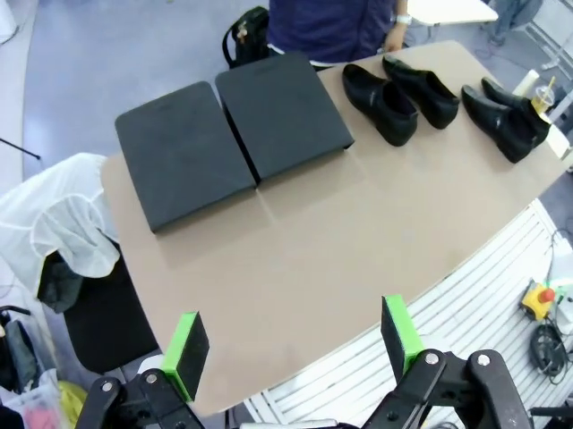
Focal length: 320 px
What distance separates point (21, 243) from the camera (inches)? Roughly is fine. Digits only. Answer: 31
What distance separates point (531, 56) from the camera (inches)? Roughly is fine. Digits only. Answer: 100
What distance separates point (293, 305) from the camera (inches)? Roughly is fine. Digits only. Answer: 23
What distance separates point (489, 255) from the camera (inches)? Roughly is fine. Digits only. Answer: 31
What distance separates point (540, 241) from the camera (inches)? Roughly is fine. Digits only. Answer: 31
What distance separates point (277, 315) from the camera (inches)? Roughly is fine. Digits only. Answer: 23
